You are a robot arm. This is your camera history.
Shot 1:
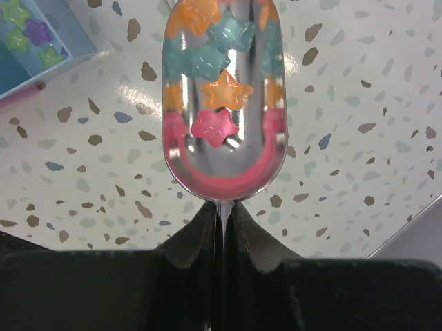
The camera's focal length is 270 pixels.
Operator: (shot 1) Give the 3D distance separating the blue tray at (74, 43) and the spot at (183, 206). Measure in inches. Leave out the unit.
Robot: 8.5
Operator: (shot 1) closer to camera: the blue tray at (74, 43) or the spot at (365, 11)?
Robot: blue tray at (74, 43)
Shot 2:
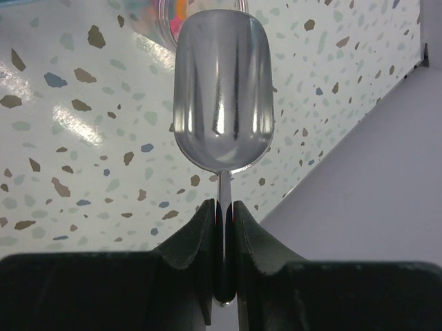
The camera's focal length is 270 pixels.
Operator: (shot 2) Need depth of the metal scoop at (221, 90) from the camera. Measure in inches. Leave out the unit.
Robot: 5.5
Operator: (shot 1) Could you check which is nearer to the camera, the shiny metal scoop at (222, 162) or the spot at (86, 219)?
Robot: shiny metal scoop at (222, 162)
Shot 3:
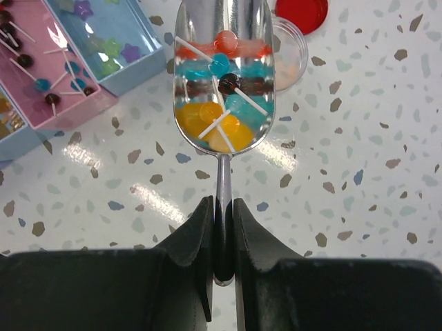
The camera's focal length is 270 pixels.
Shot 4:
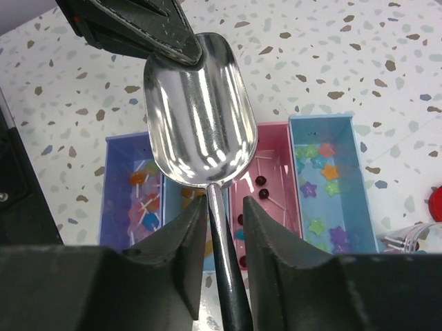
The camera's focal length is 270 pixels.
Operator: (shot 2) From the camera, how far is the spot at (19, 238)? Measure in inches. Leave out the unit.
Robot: 12.5
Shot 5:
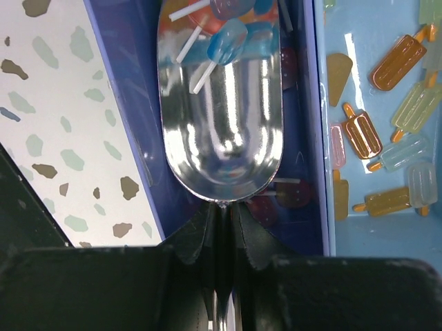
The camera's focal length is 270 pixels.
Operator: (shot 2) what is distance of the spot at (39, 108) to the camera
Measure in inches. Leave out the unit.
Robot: 10.3
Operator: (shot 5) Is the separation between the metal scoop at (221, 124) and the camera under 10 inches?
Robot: yes
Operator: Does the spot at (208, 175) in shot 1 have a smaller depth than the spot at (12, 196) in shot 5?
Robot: yes
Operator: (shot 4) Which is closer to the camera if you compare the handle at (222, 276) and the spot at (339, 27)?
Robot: handle at (222, 276)
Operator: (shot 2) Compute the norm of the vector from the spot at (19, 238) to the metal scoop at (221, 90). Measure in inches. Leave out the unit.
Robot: 12.8
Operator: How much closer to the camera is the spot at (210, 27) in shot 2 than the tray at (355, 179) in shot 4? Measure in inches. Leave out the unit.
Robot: 6.8
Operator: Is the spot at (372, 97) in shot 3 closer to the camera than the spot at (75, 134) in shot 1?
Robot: no
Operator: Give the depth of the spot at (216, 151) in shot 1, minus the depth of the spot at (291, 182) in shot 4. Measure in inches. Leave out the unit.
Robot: -7.7
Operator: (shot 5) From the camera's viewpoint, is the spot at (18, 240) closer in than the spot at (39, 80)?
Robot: no
